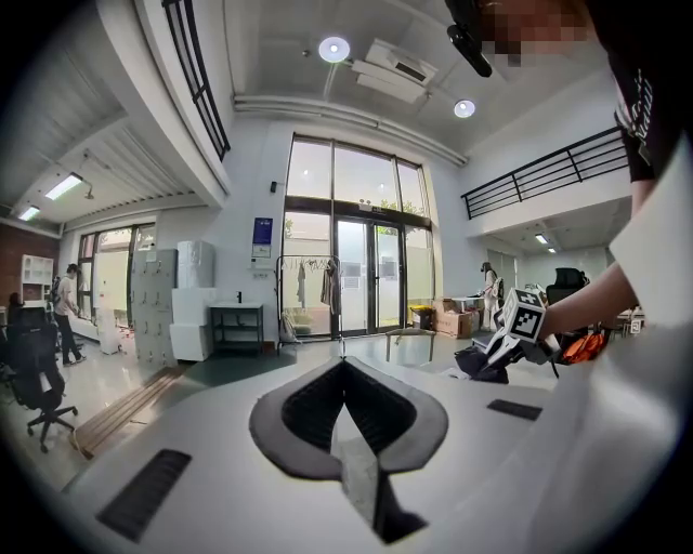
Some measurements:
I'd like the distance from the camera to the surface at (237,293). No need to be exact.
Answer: roughly 218 cm
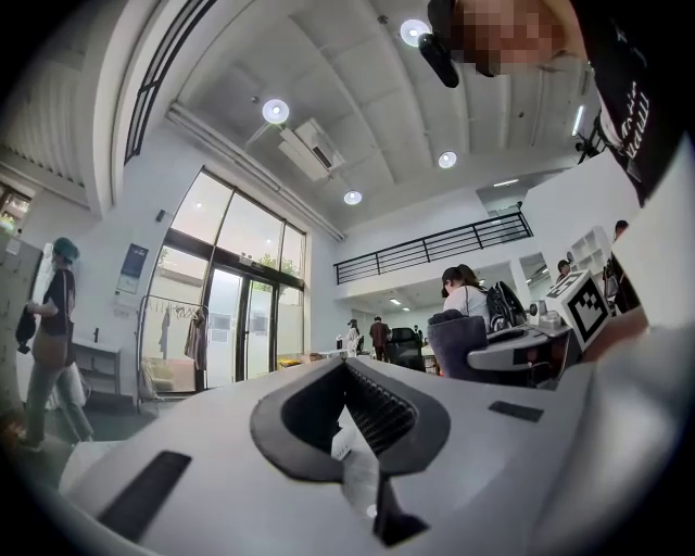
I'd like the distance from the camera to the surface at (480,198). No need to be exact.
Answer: roughly 377 cm
